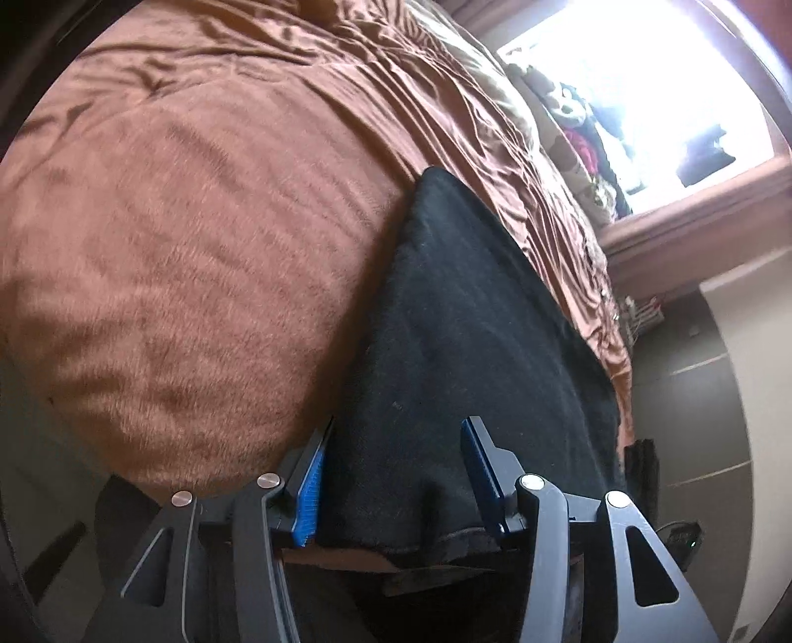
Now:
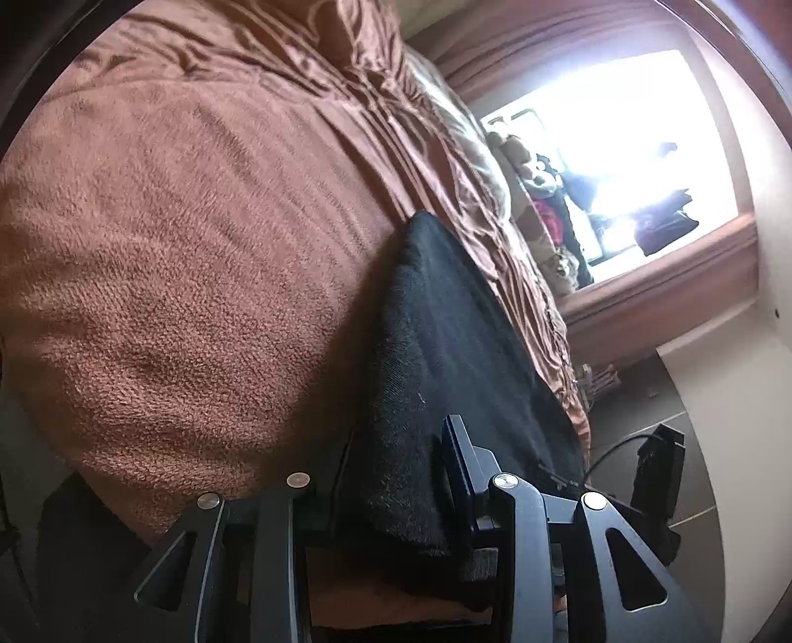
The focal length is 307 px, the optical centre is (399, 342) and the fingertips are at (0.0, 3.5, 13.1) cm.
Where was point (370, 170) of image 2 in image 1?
[370, 134]
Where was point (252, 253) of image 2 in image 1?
[247, 268]
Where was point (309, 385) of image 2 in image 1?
[314, 381]
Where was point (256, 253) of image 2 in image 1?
[251, 266]
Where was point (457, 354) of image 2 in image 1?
[472, 323]
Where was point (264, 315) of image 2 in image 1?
[265, 326]
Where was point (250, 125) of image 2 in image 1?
[229, 125]
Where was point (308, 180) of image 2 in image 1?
[300, 164]
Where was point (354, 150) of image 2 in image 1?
[350, 115]
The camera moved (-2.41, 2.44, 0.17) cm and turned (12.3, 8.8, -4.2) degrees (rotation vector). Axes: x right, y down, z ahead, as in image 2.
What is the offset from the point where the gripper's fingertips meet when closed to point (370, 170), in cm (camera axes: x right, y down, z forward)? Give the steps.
Same point in image 1: (370, 134)
Lens distortion: too large to triangulate
Depth by eye ≈ 25.2 cm
Right of the camera ≈ -2.7 cm
Down from the camera ≈ -16.0 cm
From the fingertips = (right, down, depth) - fingertips = (-2.7, -16.0, 25.2) - (0.0, 3.5, 13.1) = (-2.7, -19.5, 12.1) cm
Would closing now pinch that exact spot? no
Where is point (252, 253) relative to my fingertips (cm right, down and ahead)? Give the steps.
Same point in image 1: (247, 268)
Lens distortion: noticeable, but triangulation still works here
Without the rotation = (247, 268) rotated by (-12.3, -8.8, 4.2) degrees = (193, 319)
Parallax in y = 319 - 253 = 66 px
Pixels from centre = 319 - 342 = -23 px
Depth = (focal length × move down - pixels from centre × move ahead) / parallax = (307 × 2.44 - (-23) × 0.17) / 66 = (749.08 - (-3.91)) / 66 = 752.99 / 66 = 11.4 cm
Right of the camera ≈ -6.1 cm
Down from the camera ≈ -3.7 cm
From the fingertips = (right, down, depth) - fingertips = (-6.1, -3.7, 11.4) - (0.0, 3.5, 13.1) = (-6.1, -7.2, -1.7) cm
Would closing now pinch that exact spot? no
